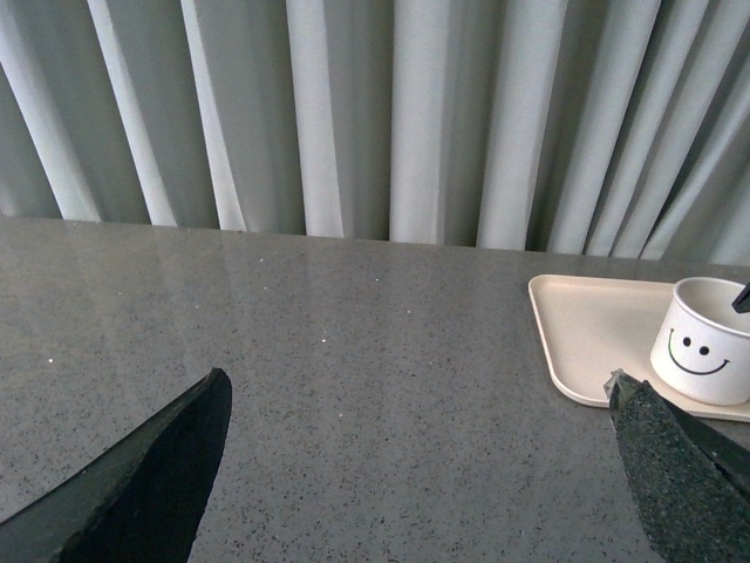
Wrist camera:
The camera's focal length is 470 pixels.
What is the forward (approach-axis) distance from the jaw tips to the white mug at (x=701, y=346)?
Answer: Roughly 24.5 centimeters.
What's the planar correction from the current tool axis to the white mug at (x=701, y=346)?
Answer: 27.5 centimeters to the right, 17.5 centimeters down.
